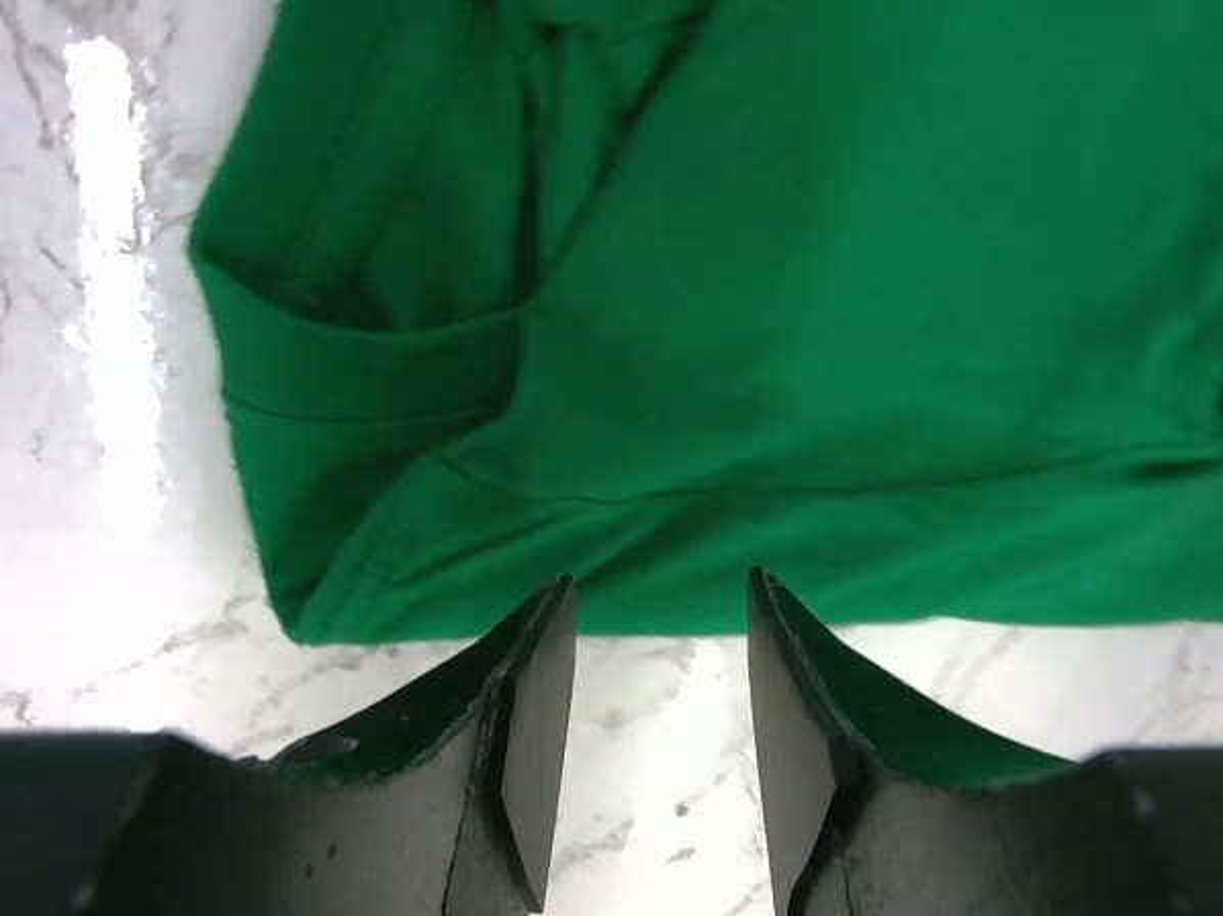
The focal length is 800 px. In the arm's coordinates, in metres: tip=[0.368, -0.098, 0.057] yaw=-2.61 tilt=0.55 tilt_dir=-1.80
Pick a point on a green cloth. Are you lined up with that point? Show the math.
Green cloth: pixel (902, 305)
Where the gripper would land: (608, 525)
Error right in the image: about 0.076 m
Error up in the image: about 0.037 m
Image right, in the arm's axes = (cos(yaw), sin(yaw)) = (cos(-2.61), sin(-2.61)) = (-0.862, -0.507)
Image up, in the arm's axes = (-sin(yaw), cos(yaw)) = (0.507, -0.862)
Move = error right * image right + error up * image up = 0.076 * (-0.862, -0.507) + 0.037 * (0.507, -0.862) = (-0.047, -0.070) m
Target = tip + move = (0.368, -0.098) + (-0.047, -0.070) = (0.321, -0.168) m
Distance to move = sqrt((-0.047)^2 + (-0.070)^2) = 0.084 m
Lined up (within 0.02 m)? 0.084 >= 0.02, so no
